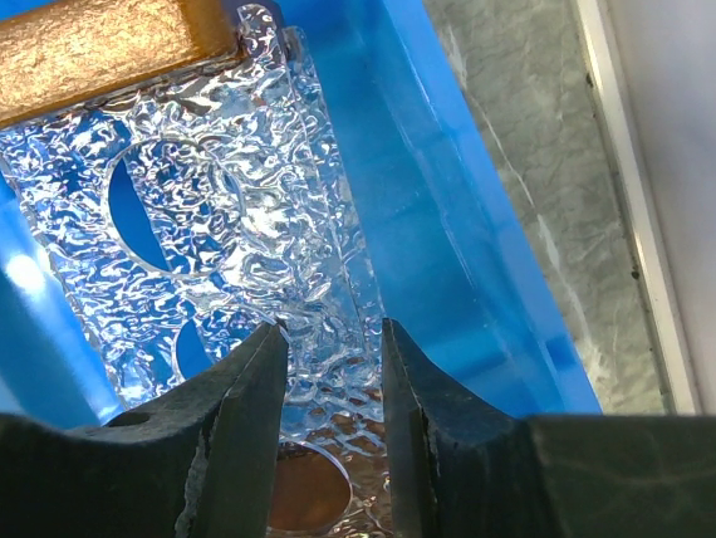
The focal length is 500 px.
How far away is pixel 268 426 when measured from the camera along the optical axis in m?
0.114

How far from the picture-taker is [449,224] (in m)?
0.269

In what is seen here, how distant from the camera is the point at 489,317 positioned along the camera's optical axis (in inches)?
11.01

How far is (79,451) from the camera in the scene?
0.138ft

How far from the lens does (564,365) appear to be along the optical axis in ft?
0.561

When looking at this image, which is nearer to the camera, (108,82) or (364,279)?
(108,82)

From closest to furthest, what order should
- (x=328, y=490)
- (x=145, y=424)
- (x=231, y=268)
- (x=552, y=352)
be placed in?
1. (x=145, y=424)
2. (x=231, y=268)
3. (x=328, y=490)
4. (x=552, y=352)

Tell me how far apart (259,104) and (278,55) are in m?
0.012

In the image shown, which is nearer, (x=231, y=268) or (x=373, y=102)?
(x=231, y=268)

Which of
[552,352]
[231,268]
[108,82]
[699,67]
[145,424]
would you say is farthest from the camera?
[699,67]

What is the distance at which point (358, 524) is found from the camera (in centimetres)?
15.4

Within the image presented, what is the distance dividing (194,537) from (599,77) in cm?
28.1

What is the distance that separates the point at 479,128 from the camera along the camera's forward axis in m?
0.262

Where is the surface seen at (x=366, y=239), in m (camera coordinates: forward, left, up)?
(0.275, -0.004, 0.016)

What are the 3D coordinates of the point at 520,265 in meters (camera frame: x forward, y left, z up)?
(0.164, -0.054, 0.001)

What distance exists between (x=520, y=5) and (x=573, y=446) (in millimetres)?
271

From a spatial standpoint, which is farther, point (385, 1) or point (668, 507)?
point (385, 1)

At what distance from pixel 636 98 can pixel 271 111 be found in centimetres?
24.6

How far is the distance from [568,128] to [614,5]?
0.259 ft

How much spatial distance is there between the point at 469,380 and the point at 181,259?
20.7 cm

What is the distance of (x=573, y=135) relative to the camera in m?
0.262

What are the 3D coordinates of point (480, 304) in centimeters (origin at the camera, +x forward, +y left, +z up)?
(27.9, -6.9, -2.0)

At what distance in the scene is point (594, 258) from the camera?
27.4 centimetres
